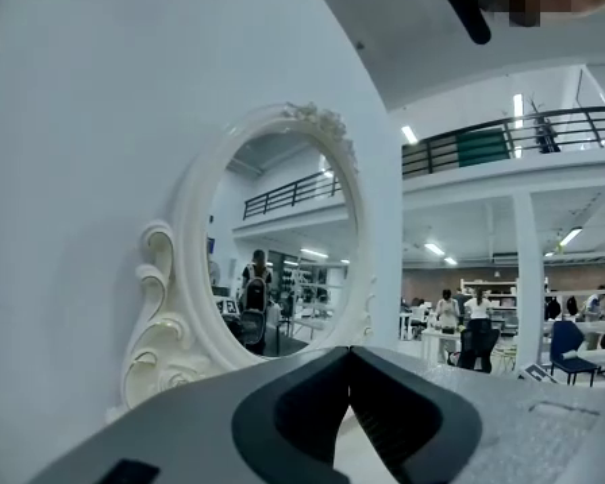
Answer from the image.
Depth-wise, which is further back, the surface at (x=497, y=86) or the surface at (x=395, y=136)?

The surface at (x=497, y=86).

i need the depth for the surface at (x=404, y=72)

Around 279.3 cm.

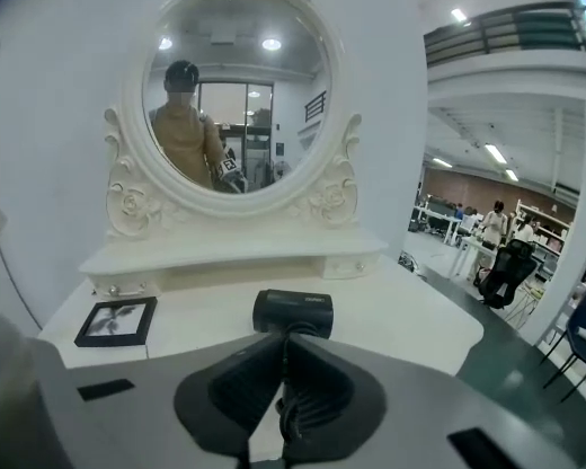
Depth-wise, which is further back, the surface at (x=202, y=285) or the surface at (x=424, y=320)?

The surface at (x=202, y=285).

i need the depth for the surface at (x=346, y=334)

Around 25.3 cm.

